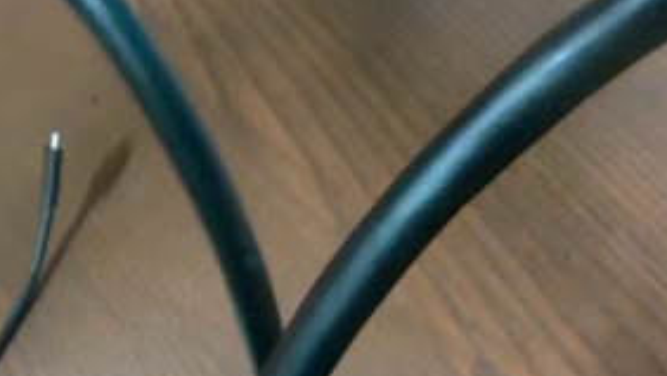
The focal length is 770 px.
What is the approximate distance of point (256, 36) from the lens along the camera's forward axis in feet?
1.281

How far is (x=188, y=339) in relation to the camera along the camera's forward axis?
31.1 cm

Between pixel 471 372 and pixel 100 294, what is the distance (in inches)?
6.17

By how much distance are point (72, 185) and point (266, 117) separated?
0.097 meters

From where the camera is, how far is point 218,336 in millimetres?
312

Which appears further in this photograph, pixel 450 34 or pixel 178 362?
pixel 450 34

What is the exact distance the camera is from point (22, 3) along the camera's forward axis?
0.402 metres

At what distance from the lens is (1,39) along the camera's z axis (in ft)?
1.279

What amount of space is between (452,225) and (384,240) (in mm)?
275

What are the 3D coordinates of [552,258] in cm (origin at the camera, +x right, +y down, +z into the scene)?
(8.9, 3.0, 33.4)

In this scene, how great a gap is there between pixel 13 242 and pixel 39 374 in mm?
65

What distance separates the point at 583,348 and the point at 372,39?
17.4 cm

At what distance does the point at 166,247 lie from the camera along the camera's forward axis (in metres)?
0.332

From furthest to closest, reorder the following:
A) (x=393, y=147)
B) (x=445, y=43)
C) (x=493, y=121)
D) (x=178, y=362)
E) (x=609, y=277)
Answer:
(x=445, y=43)
(x=393, y=147)
(x=609, y=277)
(x=178, y=362)
(x=493, y=121)

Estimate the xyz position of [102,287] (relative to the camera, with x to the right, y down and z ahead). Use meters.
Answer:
(-0.100, 0.043, 0.321)

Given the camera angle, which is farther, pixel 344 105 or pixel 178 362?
pixel 344 105

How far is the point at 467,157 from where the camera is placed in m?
0.067

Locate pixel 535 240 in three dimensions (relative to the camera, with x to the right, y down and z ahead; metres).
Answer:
(0.083, 0.023, 0.338)

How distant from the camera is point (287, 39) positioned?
0.390 metres

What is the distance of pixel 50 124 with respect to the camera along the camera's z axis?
1.190 ft

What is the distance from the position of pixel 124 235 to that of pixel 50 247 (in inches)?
1.33

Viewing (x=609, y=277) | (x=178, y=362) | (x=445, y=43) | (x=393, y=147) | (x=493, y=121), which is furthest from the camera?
(x=445, y=43)

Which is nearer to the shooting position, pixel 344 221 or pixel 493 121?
pixel 493 121
